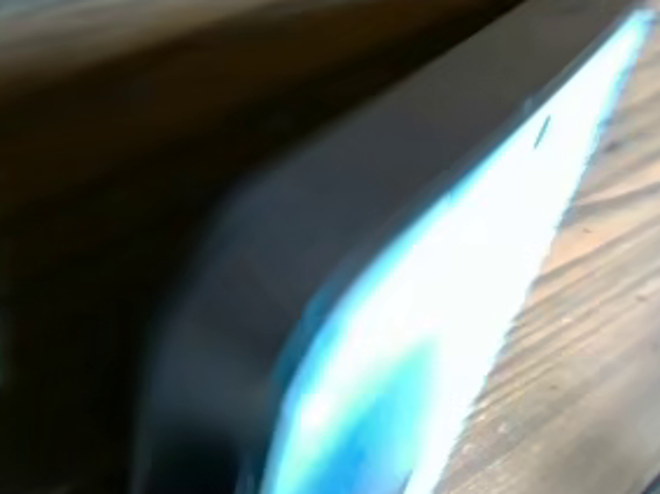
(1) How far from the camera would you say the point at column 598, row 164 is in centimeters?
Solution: About 11.7 centimetres.
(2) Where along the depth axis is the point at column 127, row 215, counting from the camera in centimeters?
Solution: About 6.2 centimetres.
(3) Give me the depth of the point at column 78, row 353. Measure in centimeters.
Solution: About 6.8 centimetres.
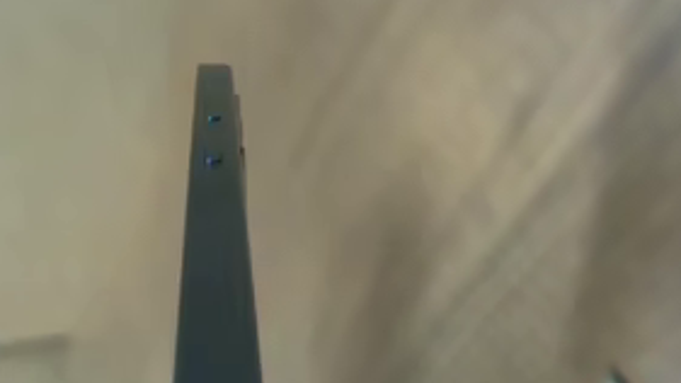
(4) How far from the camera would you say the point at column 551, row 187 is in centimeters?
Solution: About 28.4 centimetres.
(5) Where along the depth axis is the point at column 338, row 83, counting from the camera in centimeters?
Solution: About 39.5 centimetres.
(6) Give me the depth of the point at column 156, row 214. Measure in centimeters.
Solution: About 63.5 centimetres.
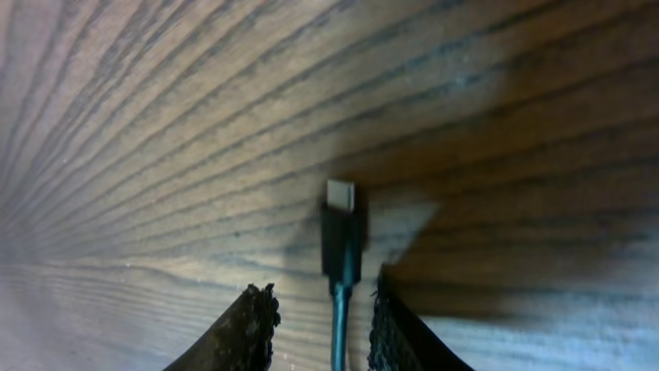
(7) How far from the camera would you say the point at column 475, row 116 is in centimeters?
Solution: About 6.5 centimetres.
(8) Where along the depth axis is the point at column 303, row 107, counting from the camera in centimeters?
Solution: About 8.3 centimetres.
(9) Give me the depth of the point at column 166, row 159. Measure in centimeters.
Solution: About 11.9 centimetres.
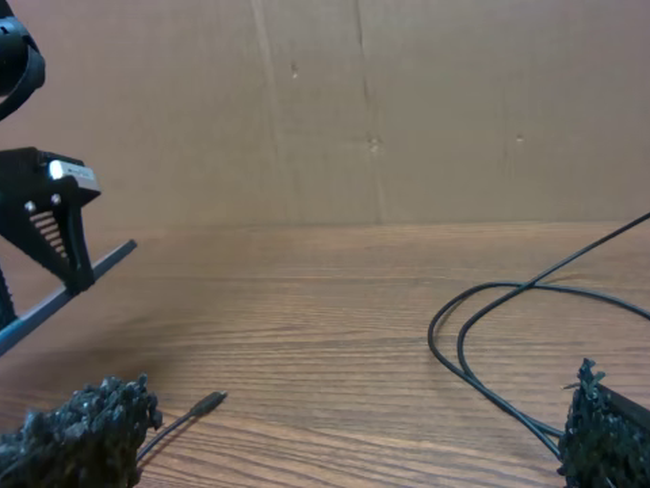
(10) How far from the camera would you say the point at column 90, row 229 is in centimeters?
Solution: About 85.1 centimetres.
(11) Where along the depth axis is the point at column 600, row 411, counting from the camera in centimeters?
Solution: About 8.0 centimetres.
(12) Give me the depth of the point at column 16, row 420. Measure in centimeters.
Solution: About 39.9 centimetres.
